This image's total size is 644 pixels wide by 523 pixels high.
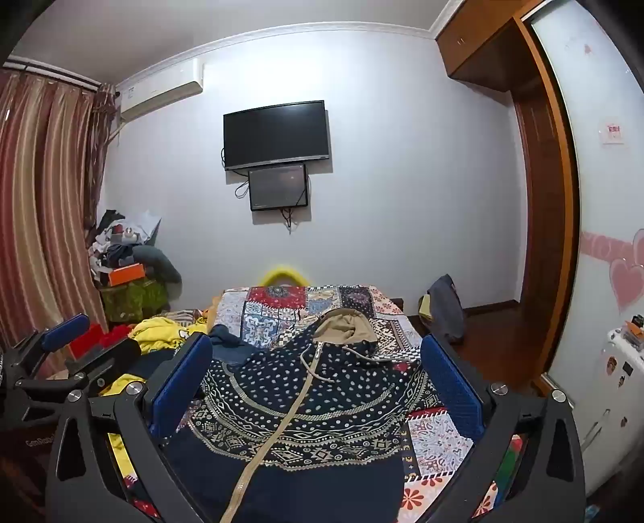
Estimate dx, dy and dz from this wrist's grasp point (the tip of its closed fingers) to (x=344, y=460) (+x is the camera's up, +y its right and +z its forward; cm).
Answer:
(-24.6, 4.4, 15.2)

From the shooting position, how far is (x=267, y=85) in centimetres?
144.9

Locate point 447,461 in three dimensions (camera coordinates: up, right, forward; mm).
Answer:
(-307, 210, 258)

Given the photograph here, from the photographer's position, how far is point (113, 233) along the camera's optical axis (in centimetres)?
143.3

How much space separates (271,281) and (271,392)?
4.245 feet

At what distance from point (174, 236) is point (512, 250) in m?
2.827

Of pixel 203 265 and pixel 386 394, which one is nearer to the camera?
pixel 386 394

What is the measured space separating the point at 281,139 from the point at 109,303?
1707 mm

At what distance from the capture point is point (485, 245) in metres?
1.675

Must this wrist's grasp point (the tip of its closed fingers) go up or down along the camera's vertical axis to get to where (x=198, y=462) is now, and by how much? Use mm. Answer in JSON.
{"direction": "down", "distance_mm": 274}

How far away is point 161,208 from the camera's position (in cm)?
167.4

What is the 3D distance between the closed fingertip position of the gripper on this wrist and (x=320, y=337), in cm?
64.2

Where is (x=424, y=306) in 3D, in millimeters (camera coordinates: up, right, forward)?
(-281, 779, 1625)

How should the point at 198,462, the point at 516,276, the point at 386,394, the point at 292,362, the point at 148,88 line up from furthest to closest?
the point at 516,276 > the point at 148,88 > the point at 292,362 > the point at 386,394 > the point at 198,462

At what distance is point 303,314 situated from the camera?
0.931 m

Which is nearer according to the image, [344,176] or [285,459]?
[285,459]

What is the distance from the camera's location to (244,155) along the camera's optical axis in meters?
1.517

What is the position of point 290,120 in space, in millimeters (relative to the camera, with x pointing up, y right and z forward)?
(974, -158, 1455)

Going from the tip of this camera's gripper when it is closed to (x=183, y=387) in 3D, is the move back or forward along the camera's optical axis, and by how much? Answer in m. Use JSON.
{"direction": "back", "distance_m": 0.042}

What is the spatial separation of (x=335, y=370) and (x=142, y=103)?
234.2 cm

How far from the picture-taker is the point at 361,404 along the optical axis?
44.9cm

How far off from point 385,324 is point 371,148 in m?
1.235

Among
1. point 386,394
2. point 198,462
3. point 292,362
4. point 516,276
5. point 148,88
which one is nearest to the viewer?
point 198,462

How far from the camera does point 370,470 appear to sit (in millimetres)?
255

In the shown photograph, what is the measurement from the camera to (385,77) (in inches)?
55.39

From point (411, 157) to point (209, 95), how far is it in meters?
1.603

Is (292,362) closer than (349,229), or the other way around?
(292,362)
